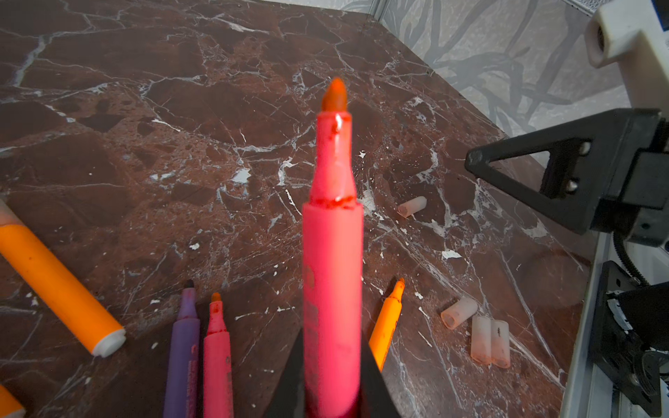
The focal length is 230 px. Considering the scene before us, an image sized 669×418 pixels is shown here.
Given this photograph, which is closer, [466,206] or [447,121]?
[466,206]

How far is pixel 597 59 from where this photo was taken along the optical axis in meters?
0.170

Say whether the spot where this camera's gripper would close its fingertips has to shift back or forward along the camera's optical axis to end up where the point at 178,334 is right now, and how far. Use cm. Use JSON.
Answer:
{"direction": "forward", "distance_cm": 4.9}

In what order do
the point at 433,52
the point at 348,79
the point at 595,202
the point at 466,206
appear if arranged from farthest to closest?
the point at 433,52 > the point at 348,79 > the point at 466,206 > the point at 595,202

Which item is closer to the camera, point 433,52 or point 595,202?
point 595,202

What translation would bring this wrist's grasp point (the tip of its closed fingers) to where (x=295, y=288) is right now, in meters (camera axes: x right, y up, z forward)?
(-0.030, -0.011, 0.099)

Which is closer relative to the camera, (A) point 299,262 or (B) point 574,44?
(A) point 299,262

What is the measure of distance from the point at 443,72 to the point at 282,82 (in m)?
0.510

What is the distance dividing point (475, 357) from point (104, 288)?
0.293 m

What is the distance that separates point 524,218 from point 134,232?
480 mm

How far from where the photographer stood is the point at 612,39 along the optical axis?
156 millimetres

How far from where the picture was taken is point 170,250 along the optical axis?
0.177 metres

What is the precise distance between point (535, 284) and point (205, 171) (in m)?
0.398

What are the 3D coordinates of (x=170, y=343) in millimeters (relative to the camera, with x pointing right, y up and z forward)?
(-104, -81, 149)

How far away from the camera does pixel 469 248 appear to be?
28.7 centimetres

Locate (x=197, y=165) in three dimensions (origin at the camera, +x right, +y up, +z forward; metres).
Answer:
(-0.130, 0.038, 0.224)

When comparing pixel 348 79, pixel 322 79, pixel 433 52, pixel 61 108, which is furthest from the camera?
pixel 433 52

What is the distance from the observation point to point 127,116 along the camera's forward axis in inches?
8.94

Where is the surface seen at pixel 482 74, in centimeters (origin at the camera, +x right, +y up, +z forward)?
(36.8, 30.9, 58.2)

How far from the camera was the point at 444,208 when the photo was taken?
0.312m

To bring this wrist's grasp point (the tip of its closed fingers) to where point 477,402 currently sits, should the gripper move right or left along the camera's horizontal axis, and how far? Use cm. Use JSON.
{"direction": "right", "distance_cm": 11.9}

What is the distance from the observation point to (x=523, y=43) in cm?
50.9

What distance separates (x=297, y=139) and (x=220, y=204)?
12.2 cm

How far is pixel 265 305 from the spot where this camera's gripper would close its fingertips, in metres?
0.101

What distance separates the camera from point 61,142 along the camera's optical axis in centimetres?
19.3

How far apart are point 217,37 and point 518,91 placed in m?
0.631

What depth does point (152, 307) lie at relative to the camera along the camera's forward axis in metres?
0.156
